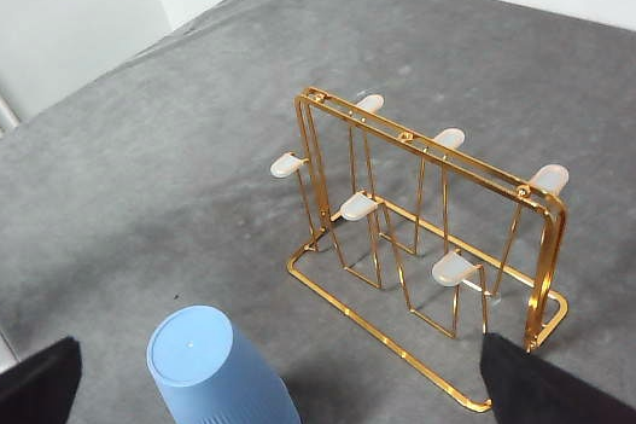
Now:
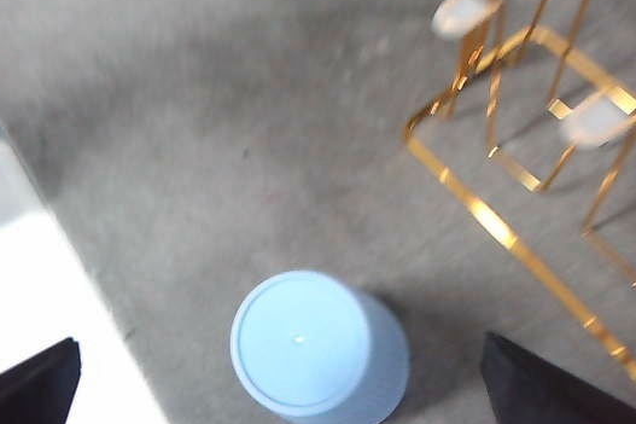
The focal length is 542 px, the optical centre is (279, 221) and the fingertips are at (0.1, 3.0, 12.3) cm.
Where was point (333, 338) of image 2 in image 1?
[211, 340]
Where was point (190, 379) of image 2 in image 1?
out of view
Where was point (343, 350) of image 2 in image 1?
[216, 345]
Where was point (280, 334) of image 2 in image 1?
[181, 343]
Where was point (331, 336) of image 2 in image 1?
[209, 339]
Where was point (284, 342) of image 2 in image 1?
[183, 347]
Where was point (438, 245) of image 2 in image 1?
[317, 336]
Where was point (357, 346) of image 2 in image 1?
[225, 340]
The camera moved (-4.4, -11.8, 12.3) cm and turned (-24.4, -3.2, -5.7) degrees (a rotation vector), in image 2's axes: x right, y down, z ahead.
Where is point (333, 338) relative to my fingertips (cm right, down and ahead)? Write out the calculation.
Match in image 1: (211, 340)
Lens distortion: small
Without the rotation = (211, 340) rotated by (24.4, 3.2, 5.7) degrees = (242, 100)
Parallax in y = 100 - 338 = -238 px
Pixels from centre = 100 - 221 = -121 px
Depth = (focal length * move down - pixels from centre * move ahead) / parallax = (542 * (-11.8) - (-121) * 12.3) / (-238) = (-6395.6 - (-1488.3)) / (-238) = -4907.3 / (-238) = 20.6 cm
Right of the camera = (x - centre x) * depth / focal length = (333 - 279) * 20.6 / 542 = 2.1 cm
Down from the camera = (y - centre y) * depth / focal length = (338 - 221) * 20.6 / 542 = 4.4 cm
From the fingertips = (right, down, depth) - fingertips = (2.1, 4.4, 20.6) - (0.1, 3.0, 12.3) = (2.0, 1.4, 8.3) cm
Would the fingertips close on that exact spot? no
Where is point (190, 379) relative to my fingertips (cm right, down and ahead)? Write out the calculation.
Match in image 1: out of view, so can't triangulate
Depth by eye ≈ 37.2 cm
Right of the camera = (x - centre x) * depth / focal length = (190 - 279) * 37.2 / 542 = -6.1 cm
Down from the camera = (y - centre y) * depth / focal length = (379 - 221) * 37.2 / 542 = 10.8 cm
From the fingertips = (right, down, depth) - fingertips = (-6.1, 10.8, 37.2) - (0.1, 3.0, 12.3) = (-6.2, 7.8, 24.9) cm
Would the fingertips close on that exact spot? no
